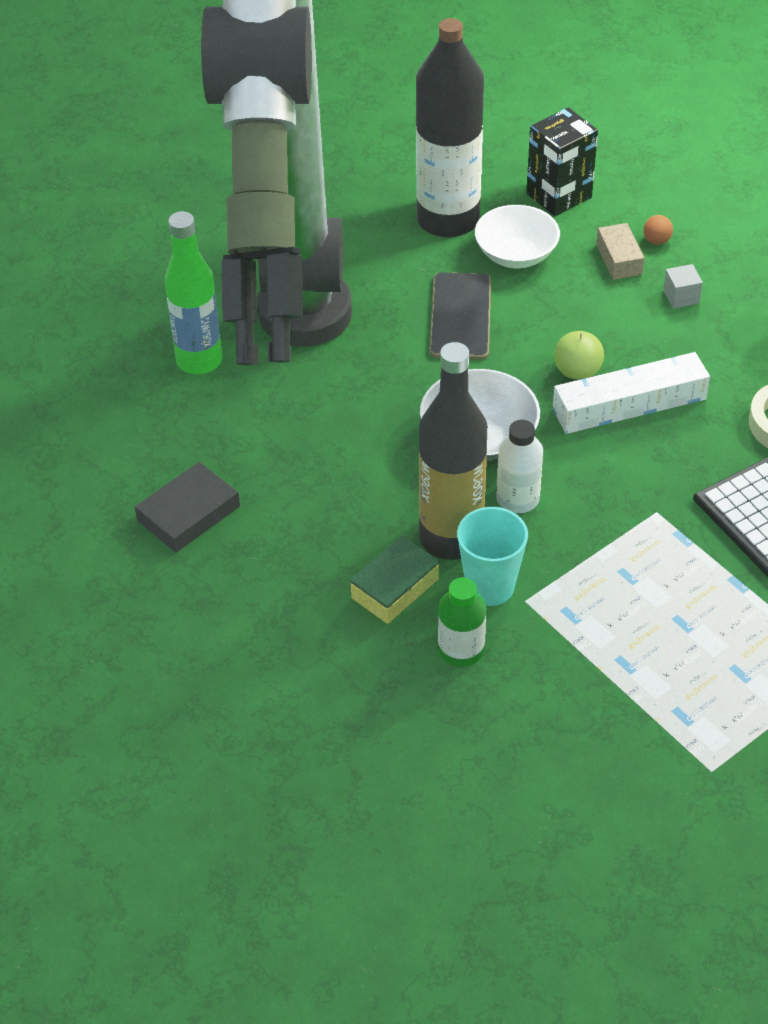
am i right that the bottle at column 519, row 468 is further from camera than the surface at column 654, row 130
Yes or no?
No.

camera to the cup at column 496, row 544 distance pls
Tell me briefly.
2.08 meters or so.

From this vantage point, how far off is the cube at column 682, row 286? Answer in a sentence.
It's about 2.37 meters away.

